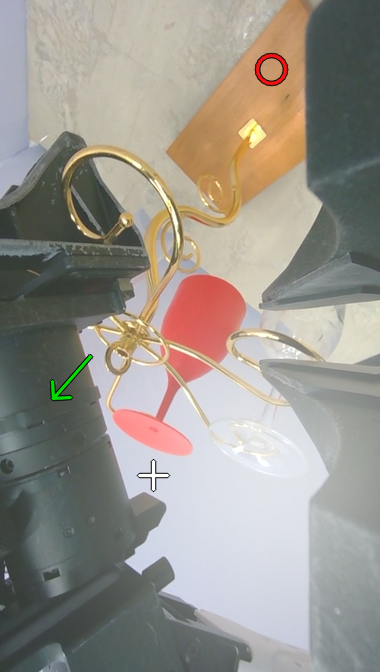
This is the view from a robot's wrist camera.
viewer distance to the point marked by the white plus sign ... 19.2in
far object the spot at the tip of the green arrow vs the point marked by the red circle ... the point marked by the red circle
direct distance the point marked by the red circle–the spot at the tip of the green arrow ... 14.6in
